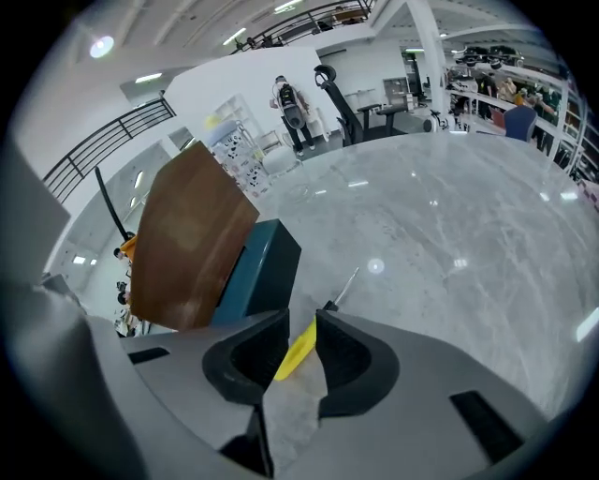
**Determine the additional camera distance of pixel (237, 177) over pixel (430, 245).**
about 177 mm

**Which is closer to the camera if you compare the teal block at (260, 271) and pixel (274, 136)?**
the teal block at (260, 271)

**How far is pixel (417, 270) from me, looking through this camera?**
about 129 mm

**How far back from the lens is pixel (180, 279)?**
about 96 mm

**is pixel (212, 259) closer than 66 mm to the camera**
no

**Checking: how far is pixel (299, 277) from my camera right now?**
about 190 mm

